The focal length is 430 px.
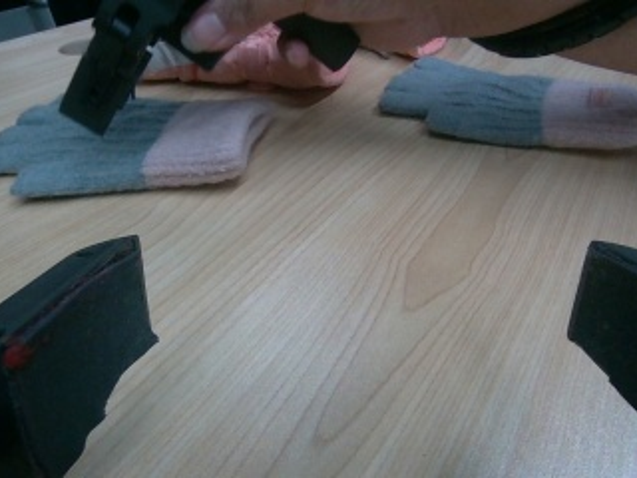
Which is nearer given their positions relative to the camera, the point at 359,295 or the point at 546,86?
the point at 359,295

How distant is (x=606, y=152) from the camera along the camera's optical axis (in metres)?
0.24

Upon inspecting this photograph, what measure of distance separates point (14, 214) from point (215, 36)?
0.13m

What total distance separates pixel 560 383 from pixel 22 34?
5.818 ft

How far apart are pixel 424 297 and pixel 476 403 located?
44mm

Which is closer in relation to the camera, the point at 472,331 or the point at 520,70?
the point at 472,331

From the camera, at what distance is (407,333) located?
0.15m

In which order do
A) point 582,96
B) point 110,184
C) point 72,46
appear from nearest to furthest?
point 110,184
point 582,96
point 72,46

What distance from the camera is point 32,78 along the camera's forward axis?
0.35 metres

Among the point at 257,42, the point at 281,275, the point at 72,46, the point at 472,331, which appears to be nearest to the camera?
the point at 472,331

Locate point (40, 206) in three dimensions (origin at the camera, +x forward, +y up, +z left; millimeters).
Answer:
(215, 16, 139)

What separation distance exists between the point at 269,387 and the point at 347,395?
25 millimetres

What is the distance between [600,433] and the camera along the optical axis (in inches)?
4.92

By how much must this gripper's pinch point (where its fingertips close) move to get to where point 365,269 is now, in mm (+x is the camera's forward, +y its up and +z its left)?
(65, -5, -10)

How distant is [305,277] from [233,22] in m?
0.13

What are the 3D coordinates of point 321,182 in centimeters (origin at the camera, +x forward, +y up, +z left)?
(22.7, 3.0, -0.2)

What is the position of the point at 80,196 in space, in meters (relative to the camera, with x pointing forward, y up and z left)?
(0.220, 0.022, 0.122)

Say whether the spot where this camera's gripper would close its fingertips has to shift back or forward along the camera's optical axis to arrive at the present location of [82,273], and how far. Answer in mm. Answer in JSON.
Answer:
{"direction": "back", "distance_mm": 39}

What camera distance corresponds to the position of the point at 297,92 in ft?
1.04

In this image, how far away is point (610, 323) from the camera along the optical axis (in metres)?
0.08

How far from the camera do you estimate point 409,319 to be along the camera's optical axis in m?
0.16

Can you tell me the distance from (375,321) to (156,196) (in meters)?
0.13

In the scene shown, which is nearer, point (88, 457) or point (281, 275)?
point (88, 457)

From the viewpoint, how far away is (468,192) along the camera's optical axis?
0.22 metres

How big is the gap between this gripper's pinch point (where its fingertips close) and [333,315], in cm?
5.1

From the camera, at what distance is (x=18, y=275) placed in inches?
7.00

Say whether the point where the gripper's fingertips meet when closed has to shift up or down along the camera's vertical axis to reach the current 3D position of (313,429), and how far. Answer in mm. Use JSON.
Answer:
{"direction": "down", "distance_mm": 49}
